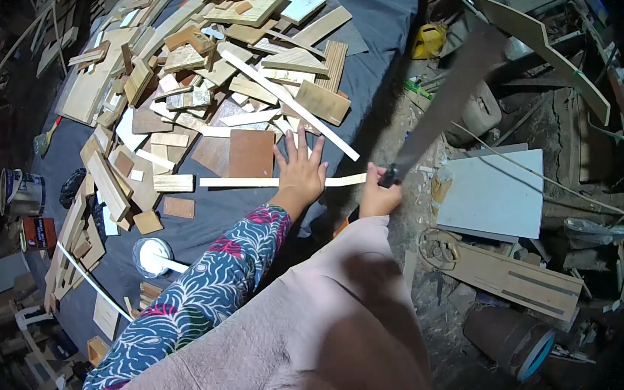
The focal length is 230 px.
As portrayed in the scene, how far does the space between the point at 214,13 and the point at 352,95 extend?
0.437 metres

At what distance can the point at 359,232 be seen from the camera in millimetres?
366

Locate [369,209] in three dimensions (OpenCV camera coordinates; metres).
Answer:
(0.095, 0.025, 0.373)

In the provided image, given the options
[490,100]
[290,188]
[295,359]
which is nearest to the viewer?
[295,359]

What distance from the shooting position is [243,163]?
44.0 cm

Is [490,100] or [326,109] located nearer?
[326,109]

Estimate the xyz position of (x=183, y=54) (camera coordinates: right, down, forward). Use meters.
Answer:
(-0.286, -0.318, 0.389)

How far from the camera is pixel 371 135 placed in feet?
4.050

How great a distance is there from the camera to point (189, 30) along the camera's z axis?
0.404 metres

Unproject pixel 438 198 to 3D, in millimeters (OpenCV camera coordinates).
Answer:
(717, 27, 1166)

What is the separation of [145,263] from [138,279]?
0.088 meters

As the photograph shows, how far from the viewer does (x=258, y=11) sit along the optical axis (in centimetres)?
40.0

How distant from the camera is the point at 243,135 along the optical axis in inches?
16.94

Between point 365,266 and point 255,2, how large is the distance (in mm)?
653

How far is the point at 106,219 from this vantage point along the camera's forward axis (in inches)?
16.76

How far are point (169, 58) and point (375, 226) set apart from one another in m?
0.558

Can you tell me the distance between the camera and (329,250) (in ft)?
1.246

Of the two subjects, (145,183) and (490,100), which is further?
(490,100)

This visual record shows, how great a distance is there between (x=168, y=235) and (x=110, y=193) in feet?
0.588

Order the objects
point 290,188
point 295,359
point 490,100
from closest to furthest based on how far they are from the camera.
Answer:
1. point 295,359
2. point 290,188
3. point 490,100

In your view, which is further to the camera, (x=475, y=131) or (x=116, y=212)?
(x=475, y=131)

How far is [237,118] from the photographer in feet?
1.432

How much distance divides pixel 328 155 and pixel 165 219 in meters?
0.395
